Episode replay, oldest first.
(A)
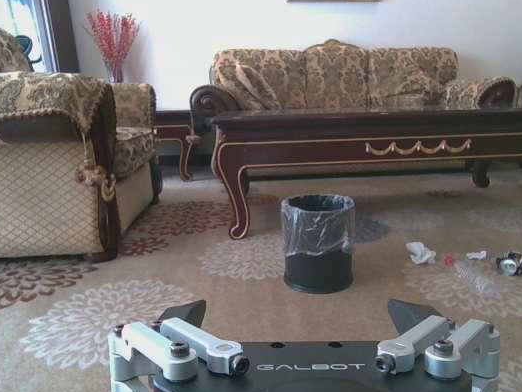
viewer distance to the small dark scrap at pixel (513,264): 1.23 meters
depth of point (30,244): 1.43 meters
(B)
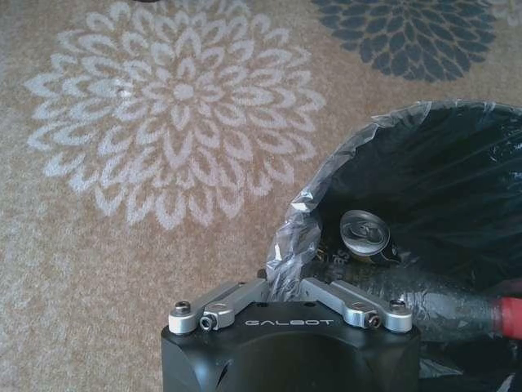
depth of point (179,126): 0.49 meters
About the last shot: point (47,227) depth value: 0.42 meters
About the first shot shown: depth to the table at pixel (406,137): 1.62 meters
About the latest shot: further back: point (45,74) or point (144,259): point (45,74)
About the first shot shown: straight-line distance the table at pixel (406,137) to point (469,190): 1.02 meters
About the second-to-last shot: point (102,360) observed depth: 0.87 meters
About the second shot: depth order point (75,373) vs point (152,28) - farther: point (152,28)
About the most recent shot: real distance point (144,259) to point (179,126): 0.20 meters
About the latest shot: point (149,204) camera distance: 0.44 meters
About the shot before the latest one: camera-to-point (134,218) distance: 1.85 meters
